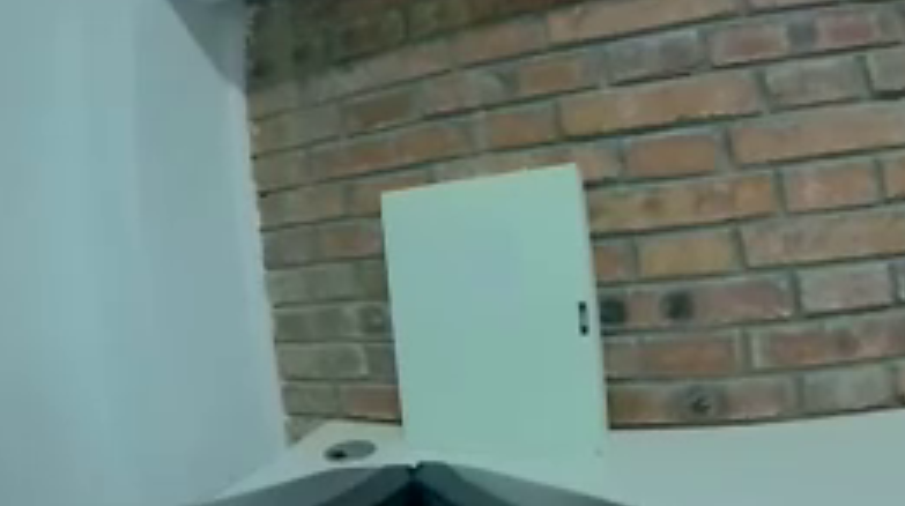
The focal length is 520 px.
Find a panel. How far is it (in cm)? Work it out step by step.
Location: (494, 317)
Opposite edges: (395, 334), (598, 312)
Apparent size = √((598 − 395)² + (334 − 312)²) = 204 px
Actual size ≈ 24.0 cm
Distance = focal length × actual size / apparent size = 520 × 24.0 / 204 = 61.2 cm
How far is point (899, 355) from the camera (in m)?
0.45
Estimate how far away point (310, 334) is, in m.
0.76
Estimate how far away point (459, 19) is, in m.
0.66
